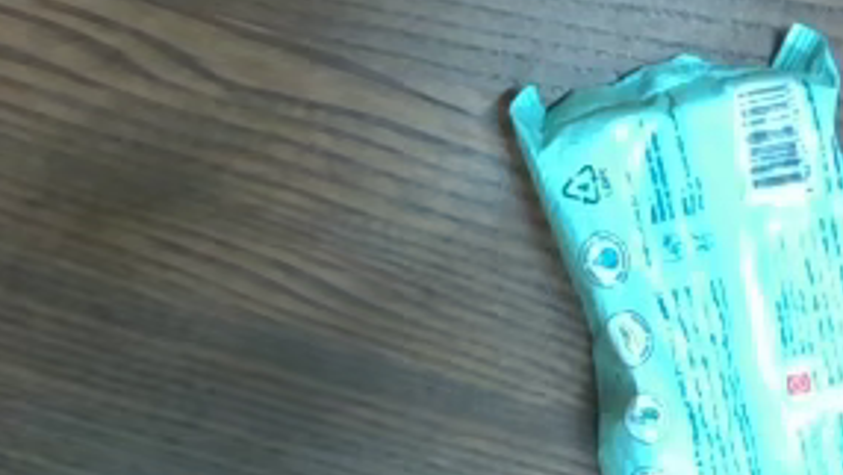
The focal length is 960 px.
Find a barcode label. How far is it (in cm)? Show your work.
Location: (773, 140)
Edge pixels: (769, 87), (780, 196)
Apparent size = √((780 - 769)² + (196 - 87)²) = 110 px
Physical size ≈ 2.6 cm
Distance = focal length × physical size / apparent size = 960 × 2.6 / 110 = 22.7 cm
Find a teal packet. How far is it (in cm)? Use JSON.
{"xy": [688, 169], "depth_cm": 22.4}
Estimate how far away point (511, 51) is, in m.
0.24
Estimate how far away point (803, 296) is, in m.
0.23
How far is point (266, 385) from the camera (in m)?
0.25
